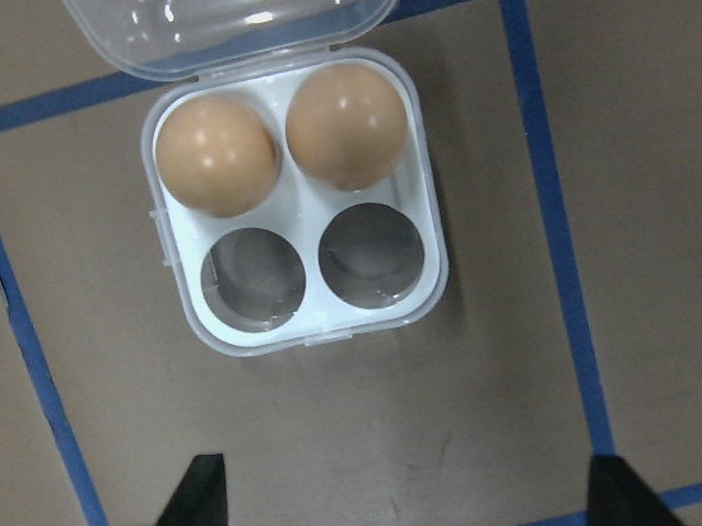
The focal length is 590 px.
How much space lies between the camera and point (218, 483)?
0.437 feet

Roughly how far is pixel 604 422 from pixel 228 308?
0.568 feet

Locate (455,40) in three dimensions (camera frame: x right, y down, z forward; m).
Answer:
(0.042, -0.090, 0.241)

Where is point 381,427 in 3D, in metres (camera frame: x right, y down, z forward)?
(0.014, 0.075, 0.266)

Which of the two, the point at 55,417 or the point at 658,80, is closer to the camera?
the point at 658,80

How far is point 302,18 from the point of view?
0.240m

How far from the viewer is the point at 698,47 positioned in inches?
9.36

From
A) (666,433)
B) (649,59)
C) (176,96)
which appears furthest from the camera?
(666,433)

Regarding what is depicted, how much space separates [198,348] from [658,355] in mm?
203

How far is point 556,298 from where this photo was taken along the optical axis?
25.5cm

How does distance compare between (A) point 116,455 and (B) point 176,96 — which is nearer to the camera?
(B) point 176,96

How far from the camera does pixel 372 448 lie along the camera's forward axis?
268mm

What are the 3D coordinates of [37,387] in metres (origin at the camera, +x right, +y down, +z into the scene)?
(-0.144, 0.058, 0.269)

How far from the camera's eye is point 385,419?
0.871ft

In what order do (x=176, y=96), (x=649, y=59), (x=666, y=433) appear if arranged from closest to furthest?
(x=176, y=96)
(x=649, y=59)
(x=666, y=433)

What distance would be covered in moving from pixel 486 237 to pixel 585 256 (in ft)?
0.141

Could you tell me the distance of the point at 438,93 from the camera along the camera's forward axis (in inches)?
9.59

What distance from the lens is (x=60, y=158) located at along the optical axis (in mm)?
252

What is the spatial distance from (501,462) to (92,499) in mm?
193

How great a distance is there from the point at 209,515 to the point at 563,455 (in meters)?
0.192

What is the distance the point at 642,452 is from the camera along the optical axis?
264mm

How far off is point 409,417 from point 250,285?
0.304ft
